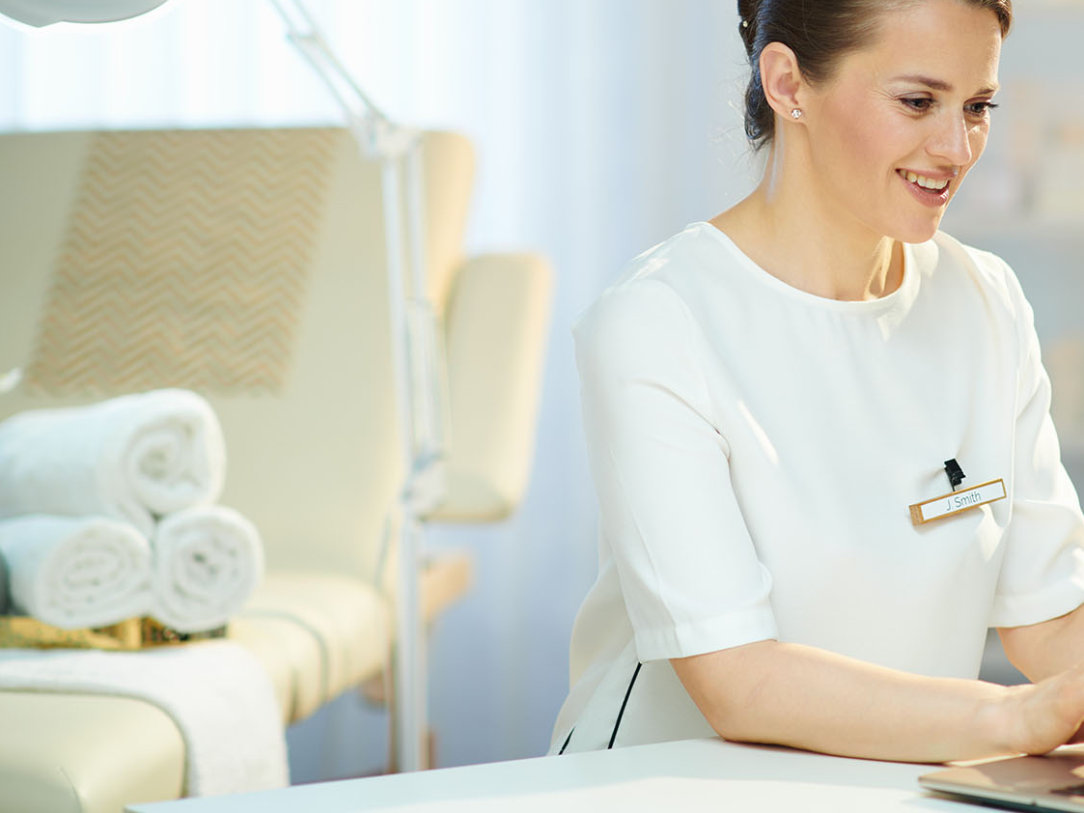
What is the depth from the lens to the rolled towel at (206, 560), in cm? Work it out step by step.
Edges: (205, 504), (205, 631)
True size parallel to the image plane ≈ 11.7 cm
Apparent size = 631 − 504 = 127 px
Focal length ≈ 3710 px
Distance from the camera = focal length × true size / apparent size = 3710 × 11.7 / 127 = 341.8 cm
